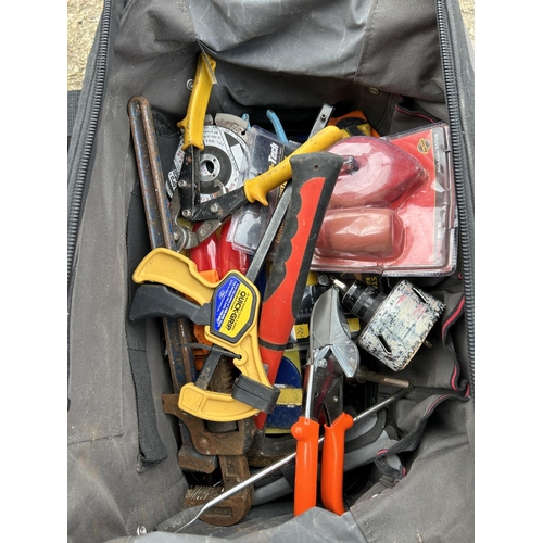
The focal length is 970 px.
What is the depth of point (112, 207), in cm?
103.9
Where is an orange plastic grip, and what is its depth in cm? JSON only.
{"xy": [333, 464], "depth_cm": 107.4}
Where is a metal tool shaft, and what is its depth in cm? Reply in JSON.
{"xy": [261, 475], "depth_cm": 108.3}
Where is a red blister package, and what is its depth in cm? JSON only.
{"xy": [405, 209], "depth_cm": 112.8}
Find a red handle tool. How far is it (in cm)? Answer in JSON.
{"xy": [293, 254], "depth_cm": 105.9}
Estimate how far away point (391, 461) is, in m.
1.073
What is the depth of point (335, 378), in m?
1.120
